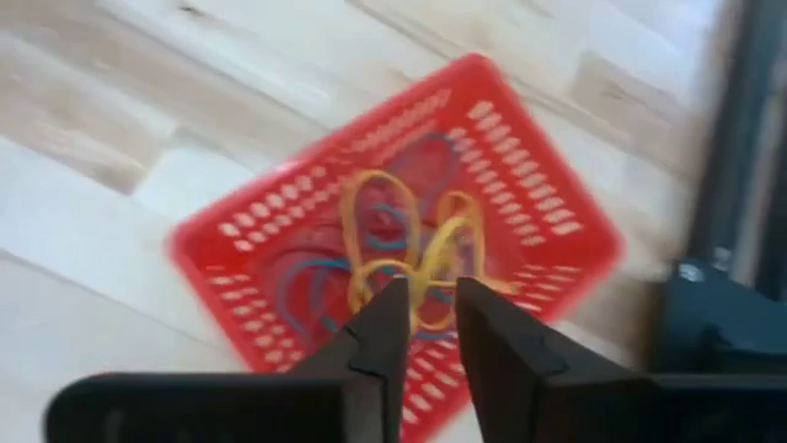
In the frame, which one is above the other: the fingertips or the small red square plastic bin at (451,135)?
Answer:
The small red square plastic bin at (451,135)
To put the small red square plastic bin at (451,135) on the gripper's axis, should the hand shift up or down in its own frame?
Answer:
Up
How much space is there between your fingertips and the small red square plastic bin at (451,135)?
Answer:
Approx. 13.2cm
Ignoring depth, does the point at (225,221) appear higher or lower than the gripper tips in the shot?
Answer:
Higher
